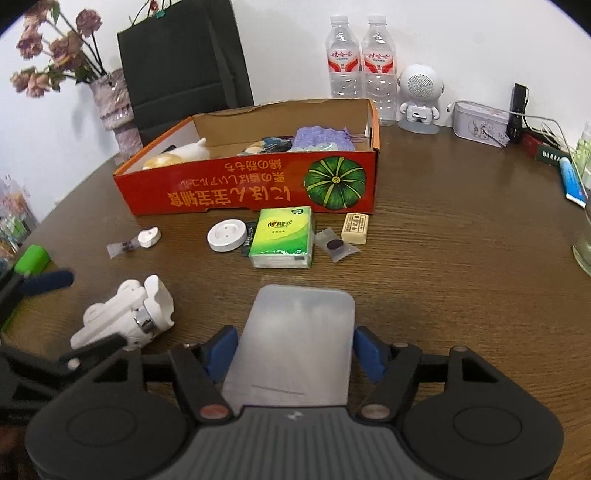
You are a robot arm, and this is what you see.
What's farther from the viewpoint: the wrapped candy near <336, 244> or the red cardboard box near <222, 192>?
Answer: The red cardboard box.
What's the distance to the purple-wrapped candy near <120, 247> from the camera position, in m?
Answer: ~0.283 metres.
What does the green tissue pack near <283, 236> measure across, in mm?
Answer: ~54 millimetres.
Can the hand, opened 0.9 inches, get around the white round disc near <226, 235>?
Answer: No.
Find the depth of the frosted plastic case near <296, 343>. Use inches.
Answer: ~5.2 inches.
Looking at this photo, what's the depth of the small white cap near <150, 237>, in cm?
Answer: ~28.5 centimetres.
